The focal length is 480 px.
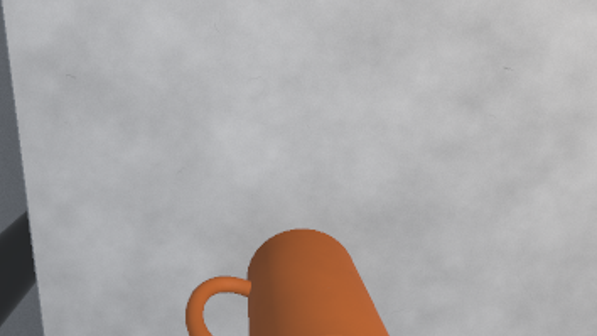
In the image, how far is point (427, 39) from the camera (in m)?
0.301

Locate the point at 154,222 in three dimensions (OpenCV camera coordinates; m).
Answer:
(-0.097, 0.036, 0.313)

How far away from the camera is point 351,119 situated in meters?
0.309

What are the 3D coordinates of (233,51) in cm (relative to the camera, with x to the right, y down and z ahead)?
(-4.0, -7.1, 28.8)

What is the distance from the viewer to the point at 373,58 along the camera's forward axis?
0.985 ft

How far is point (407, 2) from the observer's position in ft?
0.963

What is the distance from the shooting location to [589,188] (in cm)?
34.1

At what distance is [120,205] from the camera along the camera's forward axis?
306mm

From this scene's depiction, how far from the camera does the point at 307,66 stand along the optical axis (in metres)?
0.297

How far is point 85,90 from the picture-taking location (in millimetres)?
283

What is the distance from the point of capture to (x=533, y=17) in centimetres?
30.6

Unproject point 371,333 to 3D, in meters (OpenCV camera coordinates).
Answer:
(0.031, 0.074, 0.229)
